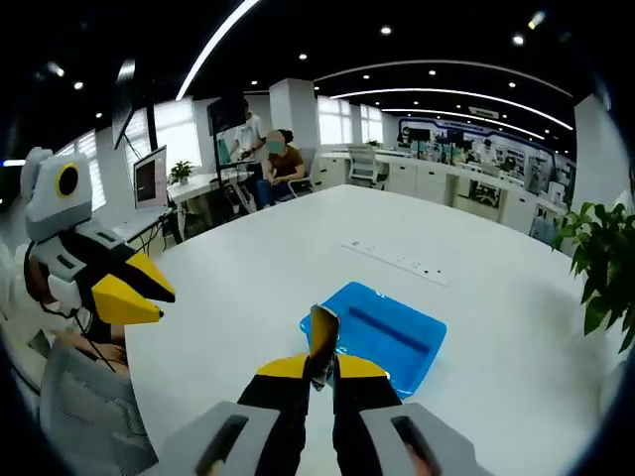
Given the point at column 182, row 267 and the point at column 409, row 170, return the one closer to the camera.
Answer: The point at column 182, row 267
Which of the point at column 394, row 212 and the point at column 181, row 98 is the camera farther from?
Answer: The point at column 181, row 98
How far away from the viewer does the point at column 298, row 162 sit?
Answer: ~6.3 feet
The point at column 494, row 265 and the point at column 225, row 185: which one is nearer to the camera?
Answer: The point at column 494, row 265
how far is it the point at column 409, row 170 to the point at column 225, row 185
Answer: ~6.4 feet
